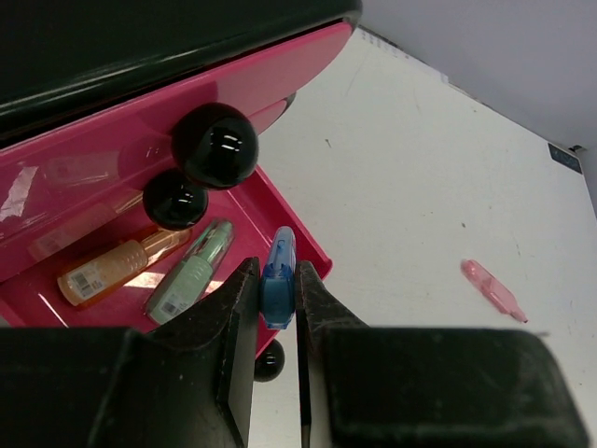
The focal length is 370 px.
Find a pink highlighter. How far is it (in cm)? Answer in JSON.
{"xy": [496, 293], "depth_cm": 42.4}
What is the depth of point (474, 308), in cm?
41.1
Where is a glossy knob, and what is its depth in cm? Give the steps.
Position in the image: (215, 139)
Opposite edges: (192, 111), (239, 182)
Apparent span = sqrt((239 - 192)^2 + (182 - 111)^2) = 85 px
Physical span: about 2.8 cm
Depth = focal length * physical span / apparent span = 370 * 2.8 / 85 = 12.2 cm
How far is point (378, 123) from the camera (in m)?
0.421
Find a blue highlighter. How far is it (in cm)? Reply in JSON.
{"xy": [276, 291], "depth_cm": 12.6}
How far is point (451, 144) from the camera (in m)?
0.486
